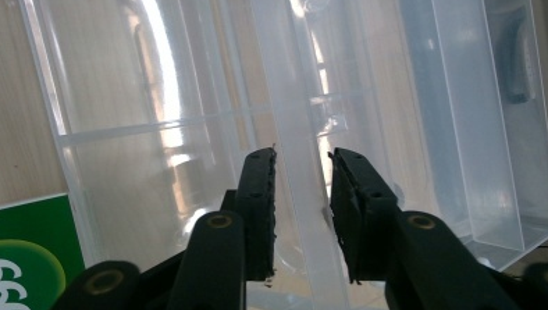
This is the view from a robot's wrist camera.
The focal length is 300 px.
Operator: Check whether the spot at (x=383, y=127) lies at a greater depth than the spot at (x=92, y=181).
Robot: Yes
Operator: Give me the range from the camera to the spot at (x=139, y=109). No need to be exact.
Robot: The camera is 256 mm from the spot at (x=139, y=109).
Operator: How far does the spot at (x=253, y=92) lie from the point of view of this shot? No need to be exact.
Robot: 301 mm from the camera.
Operator: Need the closer of the spot at (x=224, y=60) and the spot at (x=128, y=224) to the camera.
Robot: Going with the spot at (x=128, y=224).
